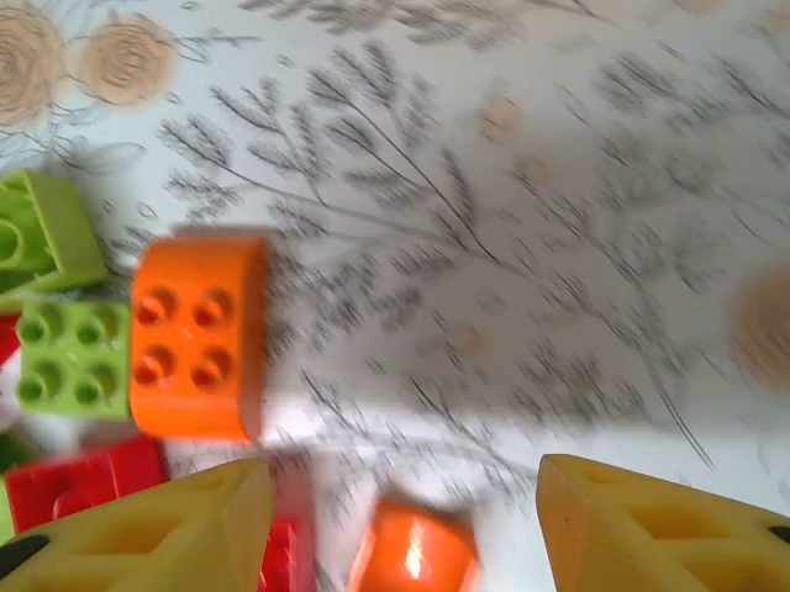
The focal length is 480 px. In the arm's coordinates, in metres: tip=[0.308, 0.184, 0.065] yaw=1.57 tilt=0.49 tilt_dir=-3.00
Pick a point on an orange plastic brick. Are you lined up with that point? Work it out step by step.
Orange plastic brick: pixel (199, 364)
Spot straight below the gripper: (416, 421)
Error right in the image ≈ -0.057 m
Error up in the image ≈ 0.020 m
Image right, in the arm's axes = (cos(yaw), sin(yaw)) = (cos(1.57), sin(1.57)) = (0.001, 1.000)
Image up, in the arm's axes = (-sin(yaw), cos(yaw)) = (-1.000, 0.001)
Move = error right · image right + error up · image up = -0.057 · (0.001, 1.000) + 0.020 · (-1.000, 0.001) = (-0.020, -0.057) m
New position = tip + move = (0.308, 0.184) + (-0.020, -0.057) = (0.288, 0.127) m
Length of the move = √((-0.020)² + (-0.057)²) = 0.060 m
Lined up (within 0.02 m)? 0.060 ≥ 0.02, so no
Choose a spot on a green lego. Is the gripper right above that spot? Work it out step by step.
Green lego: pixel (75, 342)
Spot straight below the gripper: (416, 421)
Error right in the image ≈ -0.091 m
Error up in the image ≈ 0.027 m
Image right, in the arm's axes = (cos(yaw), sin(yaw)) = (cos(1.57), sin(1.57)) = (0.001, 1.000)
Image up, in the arm's axes = (-sin(yaw), cos(yaw)) = (-1.000, 0.001)
Move = error right · image right + error up · image up = -0.091 · (0.001, 1.000) + 0.027 · (-1.000, 0.001) = (-0.027, -0.091) m
New position = tip + move = (0.308, 0.184) + (-0.027, -0.091) = (0.281, 0.093) m
Length of the move = √((-0.027)² + (-0.091)²) = 0.095 m
Lined up (within 0.02 m)? 0.095 ≥ 0.02, so no
